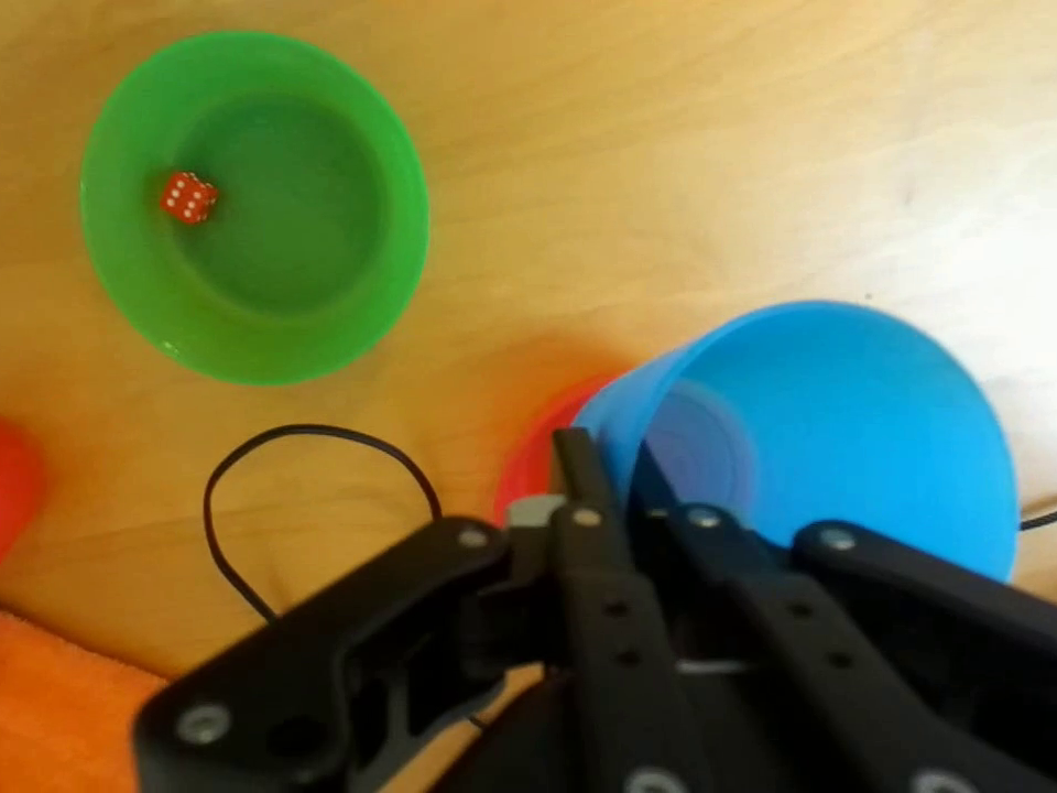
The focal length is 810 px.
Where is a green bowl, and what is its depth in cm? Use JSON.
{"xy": [275, 349], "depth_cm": 31.6}
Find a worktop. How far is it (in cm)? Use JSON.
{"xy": [575, 209], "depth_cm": 32.4}
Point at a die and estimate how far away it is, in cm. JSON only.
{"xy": [188, 199], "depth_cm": 30.4}
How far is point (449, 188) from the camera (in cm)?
32.1
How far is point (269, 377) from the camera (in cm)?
29.8
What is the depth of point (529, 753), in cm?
8.3
